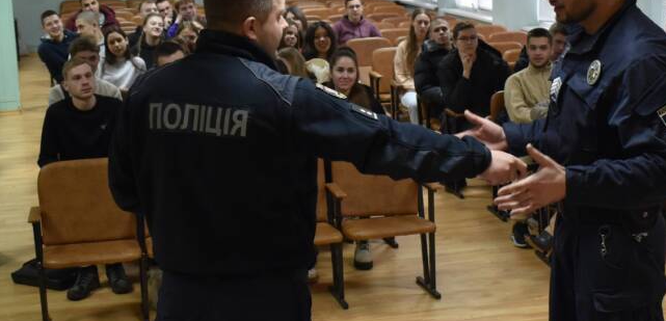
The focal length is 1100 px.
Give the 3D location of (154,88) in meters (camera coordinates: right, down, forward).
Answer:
(-0.41, -0.16, 2.55)

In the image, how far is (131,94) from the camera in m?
2.64

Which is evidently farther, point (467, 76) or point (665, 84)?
point (467, 76)

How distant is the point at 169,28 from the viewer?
10458mm

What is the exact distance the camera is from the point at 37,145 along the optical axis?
377 inches

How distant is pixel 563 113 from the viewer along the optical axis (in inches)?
118

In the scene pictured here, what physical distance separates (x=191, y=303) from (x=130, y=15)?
534 inches

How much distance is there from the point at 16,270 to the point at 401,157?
4087mm

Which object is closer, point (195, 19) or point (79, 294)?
point (79, 294)

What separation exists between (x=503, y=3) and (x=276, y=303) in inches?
407

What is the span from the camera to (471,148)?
8.67 feet

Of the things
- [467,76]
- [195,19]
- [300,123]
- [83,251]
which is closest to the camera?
[300,123]

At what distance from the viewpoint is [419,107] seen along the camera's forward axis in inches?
329

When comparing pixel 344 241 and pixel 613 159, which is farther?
pixel 344 241

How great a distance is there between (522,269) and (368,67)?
16.1ft

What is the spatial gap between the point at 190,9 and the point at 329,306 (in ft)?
20.3

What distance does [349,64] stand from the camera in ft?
21.4

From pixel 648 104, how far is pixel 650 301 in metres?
0.56

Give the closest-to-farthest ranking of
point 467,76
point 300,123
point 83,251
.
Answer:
1. point 300,123
2. point 83,251
3. point 467,76

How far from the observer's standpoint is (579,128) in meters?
2.92

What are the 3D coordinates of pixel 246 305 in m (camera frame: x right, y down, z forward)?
(-0.20, 0.34, 2.55)

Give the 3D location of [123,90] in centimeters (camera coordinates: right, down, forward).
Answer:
(-136, -45, 724)

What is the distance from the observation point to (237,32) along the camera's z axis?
2585mm
